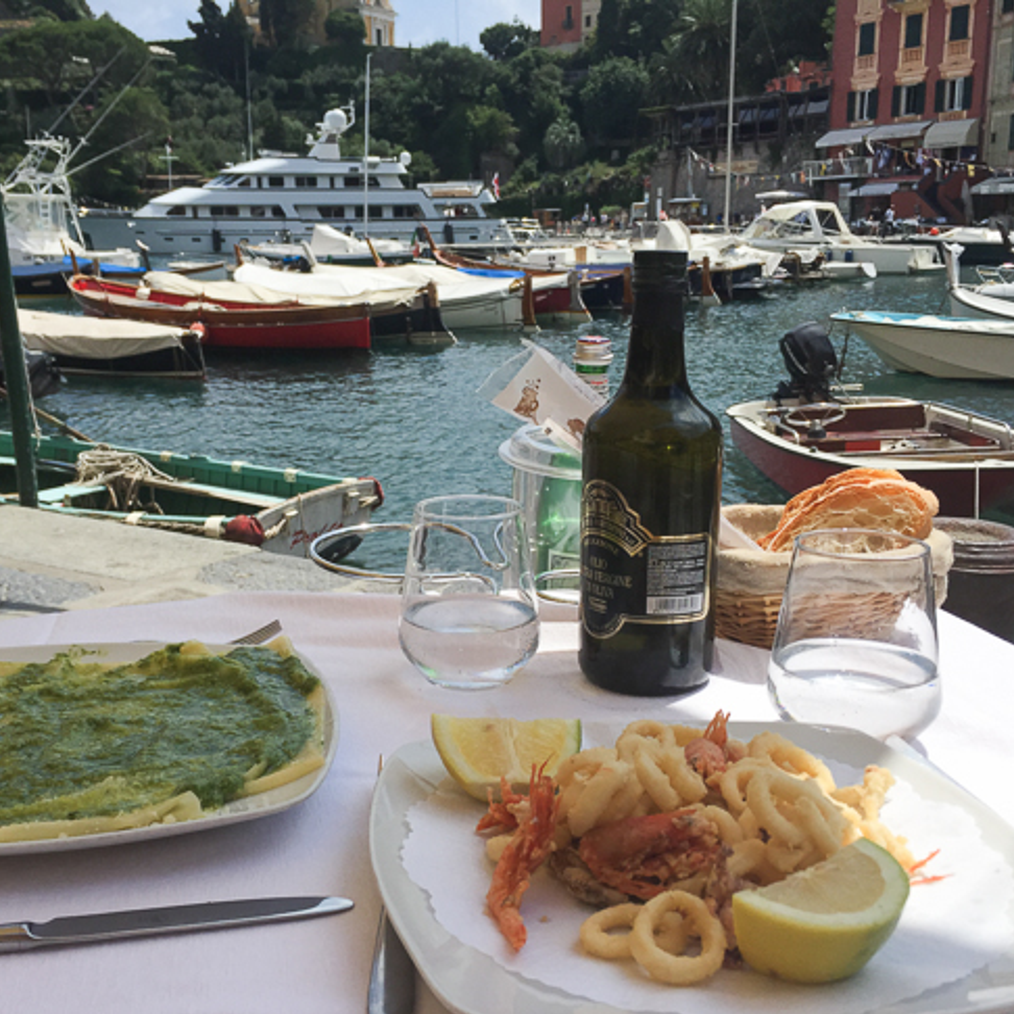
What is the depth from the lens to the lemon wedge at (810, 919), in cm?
61.6
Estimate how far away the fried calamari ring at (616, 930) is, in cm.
66.3
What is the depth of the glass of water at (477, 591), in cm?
110.4
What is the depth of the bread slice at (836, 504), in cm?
130.1
